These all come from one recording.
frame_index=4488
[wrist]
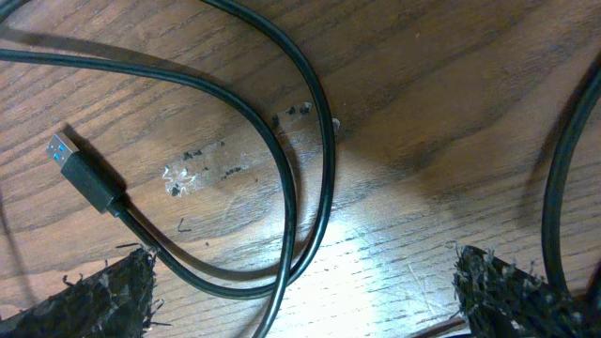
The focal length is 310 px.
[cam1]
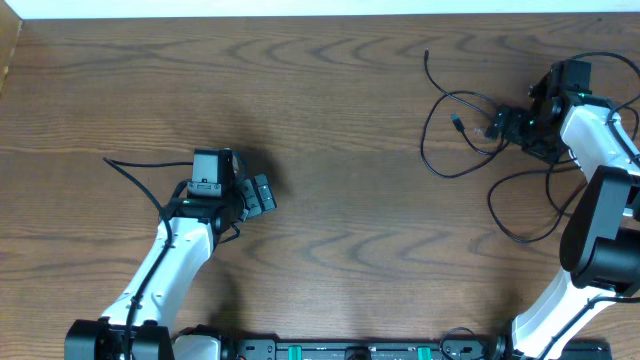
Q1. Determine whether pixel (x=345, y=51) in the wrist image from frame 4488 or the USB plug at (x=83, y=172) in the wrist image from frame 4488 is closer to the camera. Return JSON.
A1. {"value": "pixel (x=345, y=51) in the wrist image from frame 4488"}

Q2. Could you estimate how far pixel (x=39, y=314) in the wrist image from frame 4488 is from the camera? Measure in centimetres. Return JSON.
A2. {"value_cm": 6.6}

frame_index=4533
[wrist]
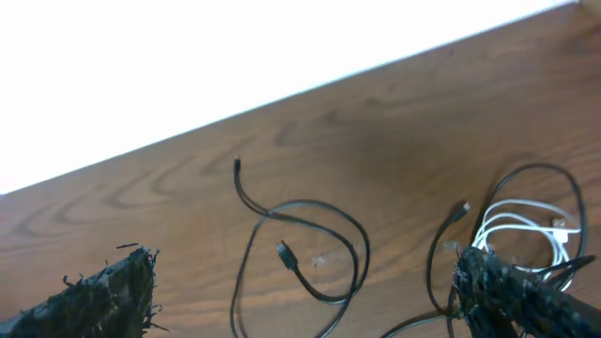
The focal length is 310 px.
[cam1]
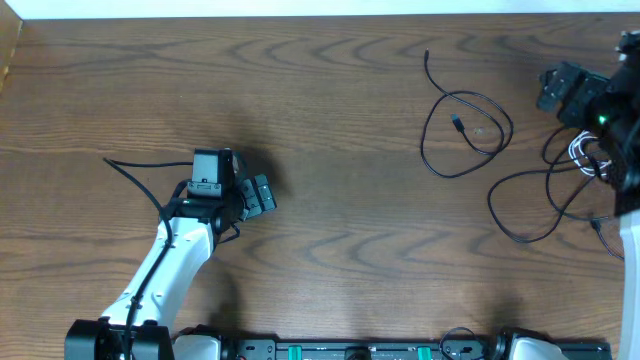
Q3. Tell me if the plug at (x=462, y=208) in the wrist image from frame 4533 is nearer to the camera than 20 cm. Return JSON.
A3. {"value": false}

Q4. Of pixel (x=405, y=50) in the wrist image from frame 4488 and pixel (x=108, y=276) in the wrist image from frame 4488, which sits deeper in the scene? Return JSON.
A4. {"value": "pixel (x=405, y=50) in the wrist image from frame 4488"}

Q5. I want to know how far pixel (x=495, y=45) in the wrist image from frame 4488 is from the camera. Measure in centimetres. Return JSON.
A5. {"value_cm": 9.8}

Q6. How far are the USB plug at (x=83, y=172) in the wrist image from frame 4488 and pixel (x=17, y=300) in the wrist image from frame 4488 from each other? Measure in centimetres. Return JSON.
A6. {"value_cm": 10.3}

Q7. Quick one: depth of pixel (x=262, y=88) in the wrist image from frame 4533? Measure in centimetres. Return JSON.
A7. {"value_cm": 53.7}

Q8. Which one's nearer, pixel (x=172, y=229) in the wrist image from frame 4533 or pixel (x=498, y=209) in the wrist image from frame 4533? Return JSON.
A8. {"value": "pixel (x=498, y=209) in the wrist image from frame 4533"}

